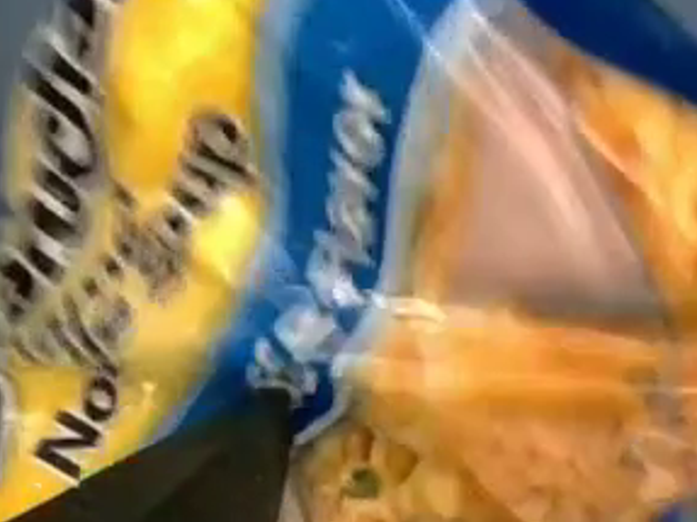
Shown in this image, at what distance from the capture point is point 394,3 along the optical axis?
90 mm

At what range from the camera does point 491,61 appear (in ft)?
0.290

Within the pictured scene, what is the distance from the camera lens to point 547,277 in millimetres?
91

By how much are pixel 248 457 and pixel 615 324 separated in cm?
4.6

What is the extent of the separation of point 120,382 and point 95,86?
0.039 metres

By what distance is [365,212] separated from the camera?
98mm

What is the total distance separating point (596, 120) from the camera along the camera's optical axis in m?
0.087

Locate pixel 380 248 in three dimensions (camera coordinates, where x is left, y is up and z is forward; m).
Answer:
(-0.004, 0.001, 0.098)

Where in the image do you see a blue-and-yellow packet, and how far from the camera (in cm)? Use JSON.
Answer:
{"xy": [443, 227], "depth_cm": 9.5}

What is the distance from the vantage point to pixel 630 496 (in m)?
0.094

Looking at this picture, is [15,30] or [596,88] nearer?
[596,88]

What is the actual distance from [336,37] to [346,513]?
2.41 inches

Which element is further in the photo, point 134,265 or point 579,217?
point 134,265

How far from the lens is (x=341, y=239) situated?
0.326ft

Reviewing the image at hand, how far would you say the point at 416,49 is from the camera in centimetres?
9.1

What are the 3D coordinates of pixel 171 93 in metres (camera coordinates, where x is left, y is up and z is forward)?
(0.021, 0.020, 0.102)

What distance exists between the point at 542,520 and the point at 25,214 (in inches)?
3.16
